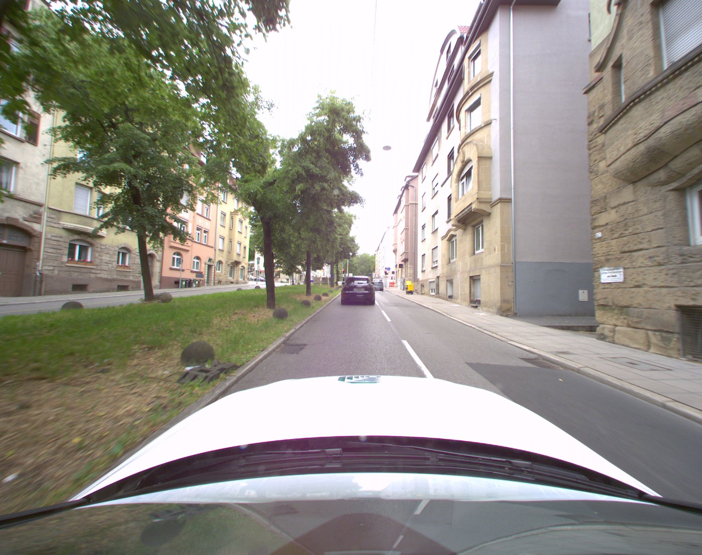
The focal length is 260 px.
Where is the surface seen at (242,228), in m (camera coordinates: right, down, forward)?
(-16.88, -7.04, 39.17)

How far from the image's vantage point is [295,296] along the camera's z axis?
55.5 feet

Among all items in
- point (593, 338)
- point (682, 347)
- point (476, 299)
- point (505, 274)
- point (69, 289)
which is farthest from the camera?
point (69, 289)

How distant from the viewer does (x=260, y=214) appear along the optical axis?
29.5ft

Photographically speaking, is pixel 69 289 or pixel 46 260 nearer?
pixel 46 260

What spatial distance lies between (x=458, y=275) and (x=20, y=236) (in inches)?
998

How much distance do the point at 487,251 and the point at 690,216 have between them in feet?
26.8

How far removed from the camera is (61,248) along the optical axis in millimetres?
16200

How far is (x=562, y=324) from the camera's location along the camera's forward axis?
9.51 meters

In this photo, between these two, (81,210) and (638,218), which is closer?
(638,218)

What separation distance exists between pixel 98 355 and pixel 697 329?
35.6 feet

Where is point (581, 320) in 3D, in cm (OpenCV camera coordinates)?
(899, 176, 1048)

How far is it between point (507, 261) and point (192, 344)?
41.3 feet

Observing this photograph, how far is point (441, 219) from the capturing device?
2140 cm

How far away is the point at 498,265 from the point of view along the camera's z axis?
12.4m

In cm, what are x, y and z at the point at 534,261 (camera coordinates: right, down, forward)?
(825, -68, 1211)

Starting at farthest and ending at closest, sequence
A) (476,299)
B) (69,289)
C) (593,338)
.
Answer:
(69,289), (476,299), (593,338)

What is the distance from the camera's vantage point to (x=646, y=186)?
5.94 meters

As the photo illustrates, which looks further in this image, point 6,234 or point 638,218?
point 6,234

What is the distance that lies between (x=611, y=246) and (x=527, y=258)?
5642 millimetres

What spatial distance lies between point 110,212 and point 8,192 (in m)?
4.45

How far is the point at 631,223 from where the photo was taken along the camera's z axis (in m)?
6.23

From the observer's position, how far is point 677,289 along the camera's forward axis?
5.31 meters
